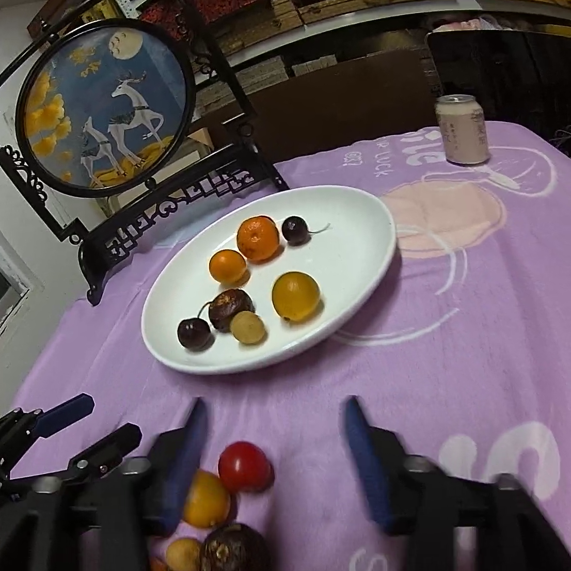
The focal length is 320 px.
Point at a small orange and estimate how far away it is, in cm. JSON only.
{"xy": [258, 237], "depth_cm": 30.6}
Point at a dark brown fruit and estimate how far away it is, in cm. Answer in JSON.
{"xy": [235, 558], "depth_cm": 12.8}
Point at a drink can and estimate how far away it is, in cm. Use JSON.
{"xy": [459, 113], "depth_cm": 27.8}
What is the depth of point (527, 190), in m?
0.243
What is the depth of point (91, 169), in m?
0.408
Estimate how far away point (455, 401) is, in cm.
15.9
